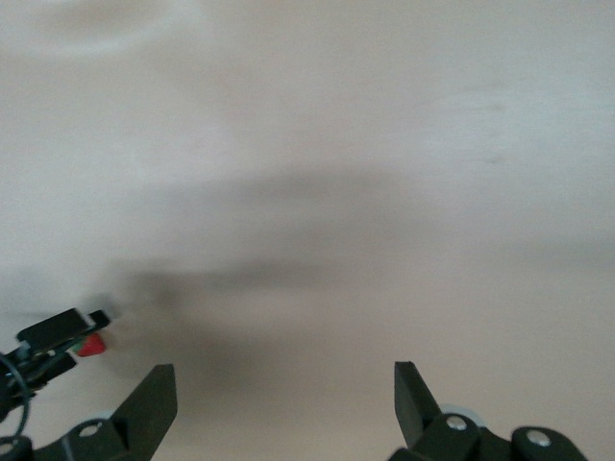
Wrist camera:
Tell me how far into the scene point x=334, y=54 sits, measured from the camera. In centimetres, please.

36 centimetres.

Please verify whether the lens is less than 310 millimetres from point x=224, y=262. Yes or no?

No.

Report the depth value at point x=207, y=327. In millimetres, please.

454 millimetres.

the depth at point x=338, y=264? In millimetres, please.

405 millimetres.

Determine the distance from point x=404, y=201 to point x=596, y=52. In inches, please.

8 inches.

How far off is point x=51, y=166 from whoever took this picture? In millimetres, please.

459 millimetres.

